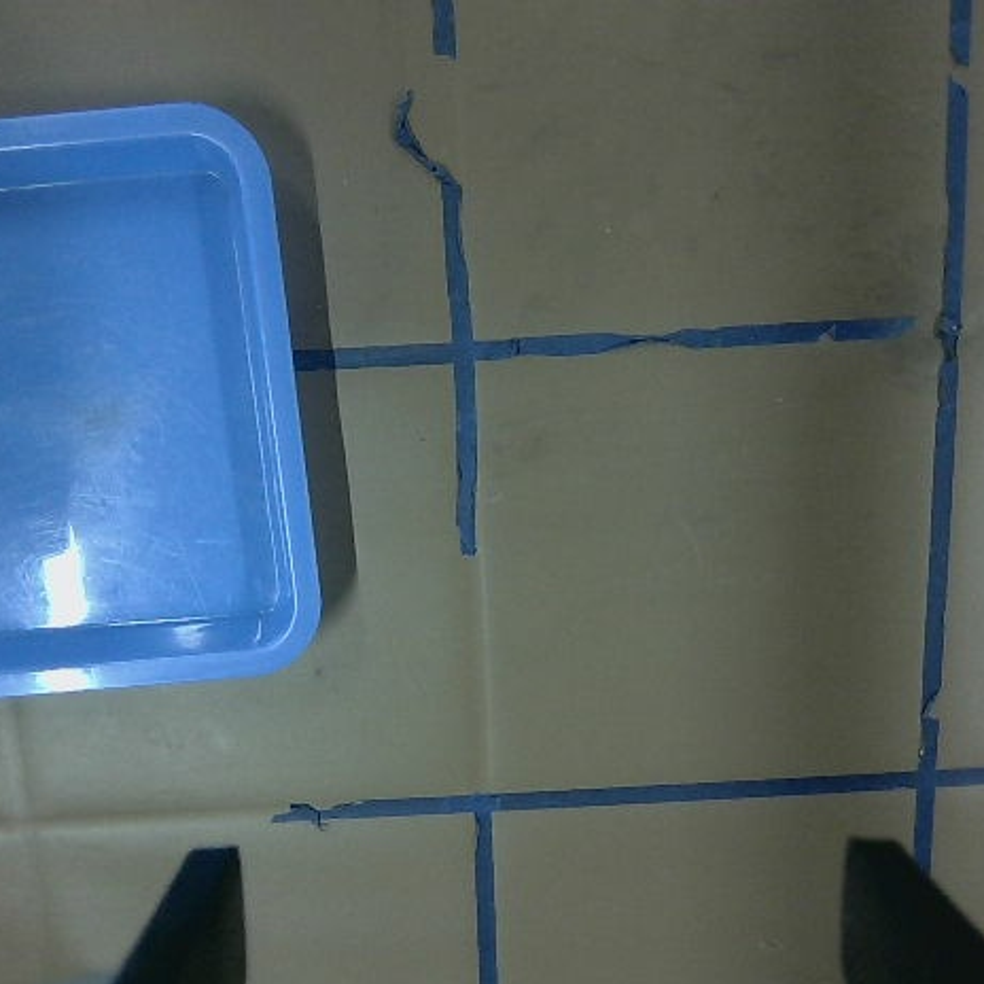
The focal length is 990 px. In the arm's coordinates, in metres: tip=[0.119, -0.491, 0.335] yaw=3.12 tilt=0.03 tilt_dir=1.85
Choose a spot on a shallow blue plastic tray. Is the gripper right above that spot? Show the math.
Shallow blue plastic tray: at (43, 461)
Spot straight below the gripper: (484, 531)
Gap right in the picture: about -0.218 m
Gap up in the picture: about 0.040 m
Picture right, in the arm's axes = (cos(yaw), sin(yaw)) = (cos(3.12), sin(3.12)) = (-1.000, 0.022)
Picture up, in the arm's axes = (-sin(yaw), cos(yaw)) = (-0.022, -1.000)
Move = gap right * picture right + gap up * picture up = -0.218 * (-1.000, 0.022) + 0.040 * (-0.022, -1.000) = (0.217, -0.045) m
Target = tip + move = (0.119, -0.491) + (0.217, -0.045) = (0.336, -0.536) m
Distance to move = sqrt(0.217^2 + (-0.045)^2) = 0.222 m
Lined up (within 0.02 m)? 0.222 >= 0.02, so no
